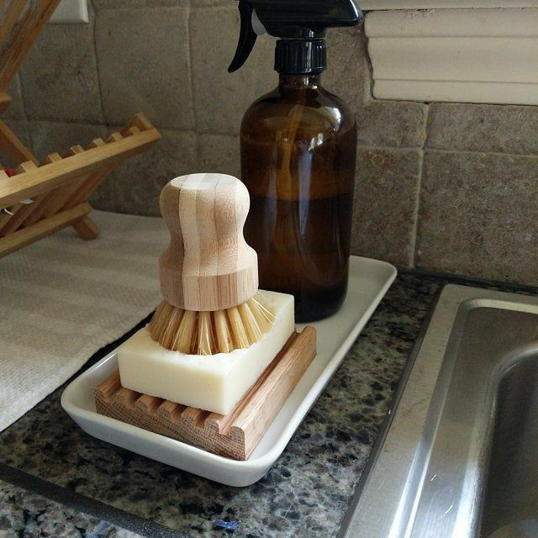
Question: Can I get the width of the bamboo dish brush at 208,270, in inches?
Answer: Around 2in

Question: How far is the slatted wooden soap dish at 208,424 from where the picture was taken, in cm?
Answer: Around 45cm

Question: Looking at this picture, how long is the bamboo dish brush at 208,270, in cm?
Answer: Around 9cm

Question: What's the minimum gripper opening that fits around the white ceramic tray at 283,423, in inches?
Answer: Around 4in

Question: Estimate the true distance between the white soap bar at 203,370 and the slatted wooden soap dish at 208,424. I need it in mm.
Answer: Around 27mm

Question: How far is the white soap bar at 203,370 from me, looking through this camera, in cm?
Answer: Around 45cm

